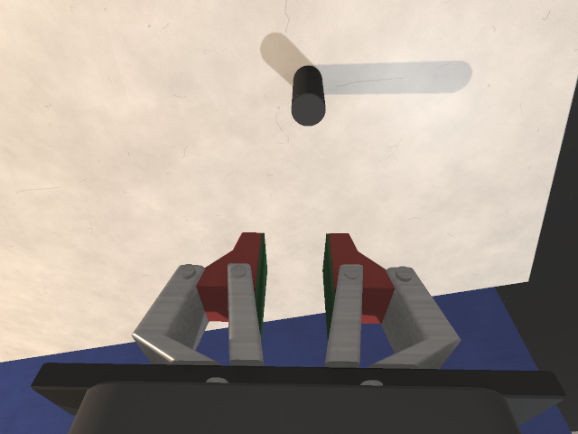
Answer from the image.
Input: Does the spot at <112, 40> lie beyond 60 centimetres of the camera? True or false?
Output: false
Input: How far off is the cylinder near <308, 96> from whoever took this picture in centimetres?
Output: It's about 21.1 centimetres away.
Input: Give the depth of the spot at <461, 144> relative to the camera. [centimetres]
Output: About 29.4 centimetres.
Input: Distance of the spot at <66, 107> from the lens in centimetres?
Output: Its depth is about 28.2 centimetres.
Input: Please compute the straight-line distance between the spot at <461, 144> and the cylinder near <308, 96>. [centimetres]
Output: ~16.8 centimetres
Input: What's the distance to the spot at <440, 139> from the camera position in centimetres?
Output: Its depth is about 29.1 centimetres.
